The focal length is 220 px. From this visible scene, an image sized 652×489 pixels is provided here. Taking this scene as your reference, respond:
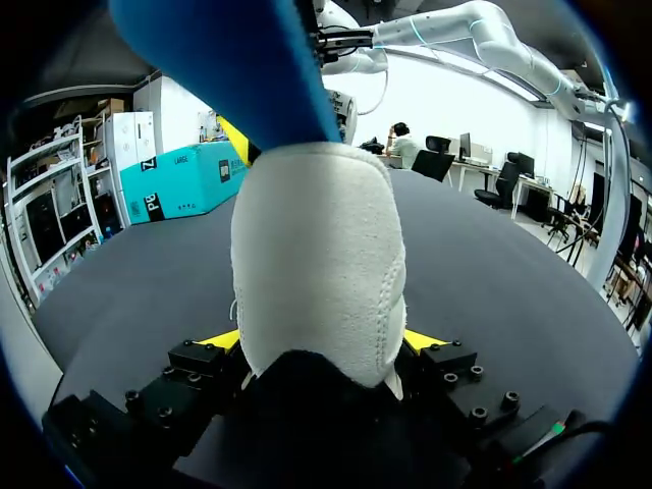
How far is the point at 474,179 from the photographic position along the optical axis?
2.900 metres

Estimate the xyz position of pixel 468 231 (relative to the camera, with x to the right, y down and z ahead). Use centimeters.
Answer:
(23.7, -3.0, 29.6)

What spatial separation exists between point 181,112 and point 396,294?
163.22 inches

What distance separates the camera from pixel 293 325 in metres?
0.060

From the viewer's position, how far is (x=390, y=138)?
7.482 feet

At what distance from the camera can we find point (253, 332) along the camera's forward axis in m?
0.063

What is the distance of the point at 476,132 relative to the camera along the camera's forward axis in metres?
2.608

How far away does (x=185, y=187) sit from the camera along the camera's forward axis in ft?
1.245

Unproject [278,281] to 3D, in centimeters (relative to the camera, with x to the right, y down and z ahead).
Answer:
(-1.3, 0.9, 6.1)

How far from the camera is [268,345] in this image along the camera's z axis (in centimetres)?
6.2

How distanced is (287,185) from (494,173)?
12.090ft

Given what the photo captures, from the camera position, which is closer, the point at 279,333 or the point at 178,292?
the point at 279,333

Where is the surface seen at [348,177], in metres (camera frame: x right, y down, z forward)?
(0.007, -0.021, 0.059)

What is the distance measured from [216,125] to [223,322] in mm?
3728

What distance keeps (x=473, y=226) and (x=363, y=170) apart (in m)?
0.360

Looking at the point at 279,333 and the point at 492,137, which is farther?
the point at 492,137

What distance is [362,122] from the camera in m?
2.699

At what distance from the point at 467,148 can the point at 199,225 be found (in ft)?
11.069

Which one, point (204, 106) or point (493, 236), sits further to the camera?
point (204, 106)

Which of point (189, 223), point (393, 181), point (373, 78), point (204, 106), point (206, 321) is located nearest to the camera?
point (206, 321)

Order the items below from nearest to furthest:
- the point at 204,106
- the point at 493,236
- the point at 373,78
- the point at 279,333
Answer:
1. the point at 279,333
2. the point at 493,236
3. the point at 373,78
4. the point at 204,106

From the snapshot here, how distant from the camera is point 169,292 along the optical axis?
0.181 metres

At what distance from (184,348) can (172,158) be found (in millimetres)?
453
